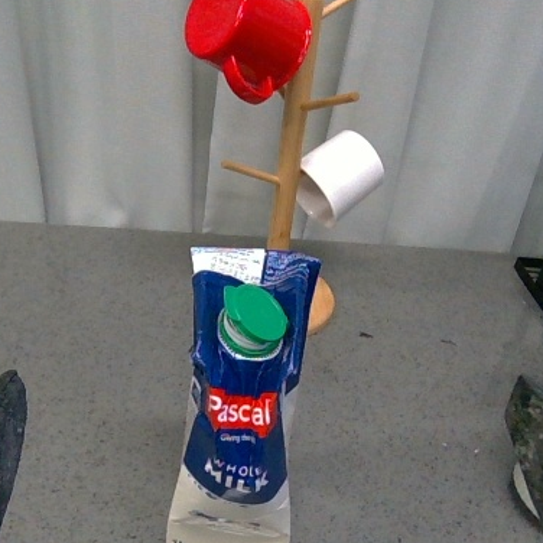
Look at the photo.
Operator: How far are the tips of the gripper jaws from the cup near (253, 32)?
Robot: About 14.3in from the cup near (253, 32).
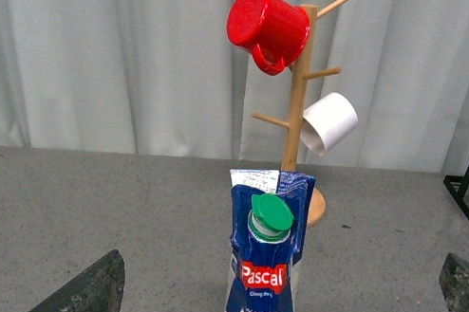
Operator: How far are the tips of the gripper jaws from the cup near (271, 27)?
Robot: About 14.3in from the cup near (271, 27).
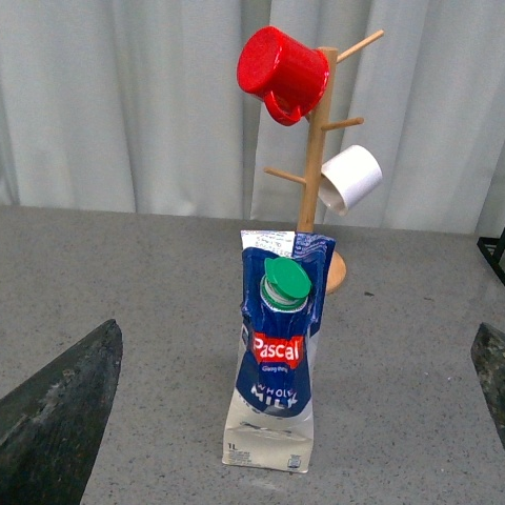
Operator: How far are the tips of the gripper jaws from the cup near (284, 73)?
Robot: About 14.3in from the cup near (284, 73).
